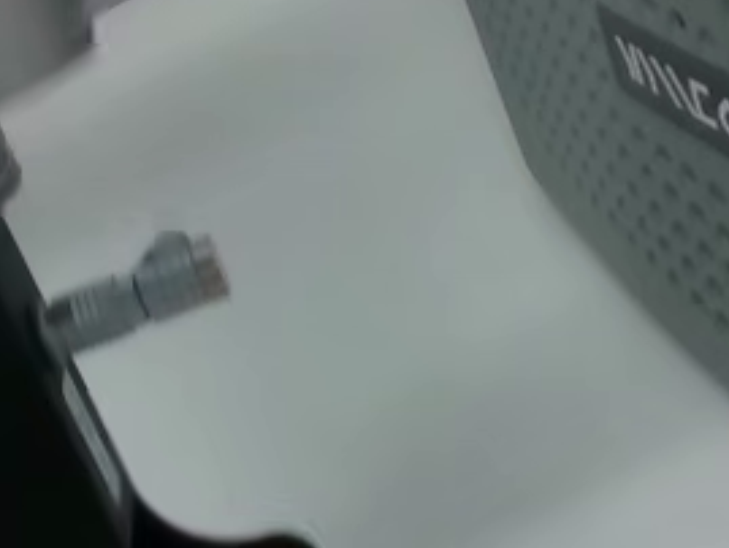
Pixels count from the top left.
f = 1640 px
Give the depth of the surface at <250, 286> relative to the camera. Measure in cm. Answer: 49.6 centimeters
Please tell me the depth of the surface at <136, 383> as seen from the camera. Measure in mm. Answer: 478 millimeters
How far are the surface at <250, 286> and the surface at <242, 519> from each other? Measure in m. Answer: 0.099 meters
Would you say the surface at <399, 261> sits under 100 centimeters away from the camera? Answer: yes
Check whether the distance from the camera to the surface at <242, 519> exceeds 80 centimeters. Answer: no
